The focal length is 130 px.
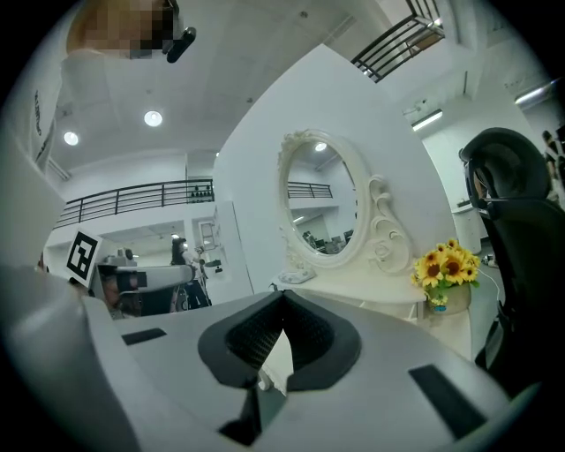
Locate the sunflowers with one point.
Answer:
(446,265)

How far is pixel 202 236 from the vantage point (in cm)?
253.1

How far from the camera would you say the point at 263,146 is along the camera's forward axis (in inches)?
37.99

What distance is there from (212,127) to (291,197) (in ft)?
16.474

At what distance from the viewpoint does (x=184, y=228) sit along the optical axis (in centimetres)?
316.5

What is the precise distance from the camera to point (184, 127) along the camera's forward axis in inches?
126.43

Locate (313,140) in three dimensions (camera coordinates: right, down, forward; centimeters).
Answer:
(13.7, -38.7, 54.4)

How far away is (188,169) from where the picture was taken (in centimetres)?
417.0

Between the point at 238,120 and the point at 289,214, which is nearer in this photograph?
the point at 289,214

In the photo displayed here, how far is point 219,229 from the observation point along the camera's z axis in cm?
193.6

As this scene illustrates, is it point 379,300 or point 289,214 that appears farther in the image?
point 289,214

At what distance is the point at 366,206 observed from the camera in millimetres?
396

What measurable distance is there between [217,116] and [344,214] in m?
5.197

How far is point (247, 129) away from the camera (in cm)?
120.4

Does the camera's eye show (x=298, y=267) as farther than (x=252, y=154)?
No

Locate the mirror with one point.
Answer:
(322, 211)

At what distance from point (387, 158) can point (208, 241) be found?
2963mm

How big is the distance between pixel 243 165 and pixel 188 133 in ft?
14.108

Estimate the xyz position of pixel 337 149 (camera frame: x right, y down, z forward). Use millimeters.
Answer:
(204, -288, 448)
